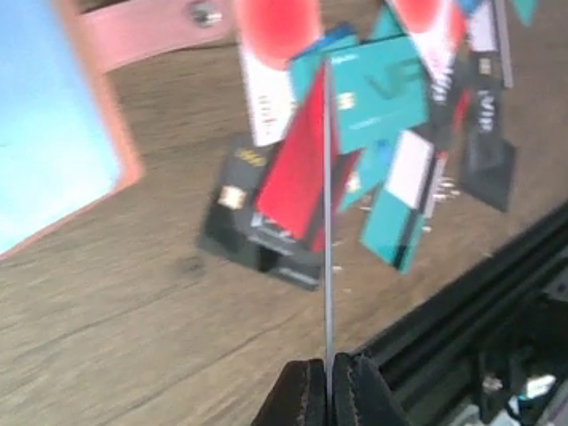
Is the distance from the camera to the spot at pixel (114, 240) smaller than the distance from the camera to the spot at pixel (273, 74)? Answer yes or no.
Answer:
Yes.
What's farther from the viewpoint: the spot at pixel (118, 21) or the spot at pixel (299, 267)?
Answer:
spot at pixel (299, 267)
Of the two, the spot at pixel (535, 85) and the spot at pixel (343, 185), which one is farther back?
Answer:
spot at pixel (535, 85)
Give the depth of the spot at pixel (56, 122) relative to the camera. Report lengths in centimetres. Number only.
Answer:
21.1
